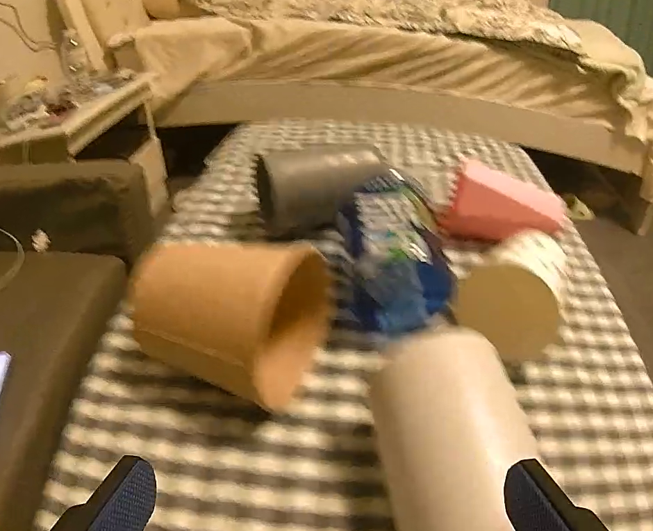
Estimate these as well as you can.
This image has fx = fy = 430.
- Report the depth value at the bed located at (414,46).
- 115.3 cm
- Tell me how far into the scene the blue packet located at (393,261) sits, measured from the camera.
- 23.7 cm
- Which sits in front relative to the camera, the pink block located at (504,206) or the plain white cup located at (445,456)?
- the plain white cup
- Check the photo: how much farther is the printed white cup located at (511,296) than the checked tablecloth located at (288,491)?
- 4.5 cm
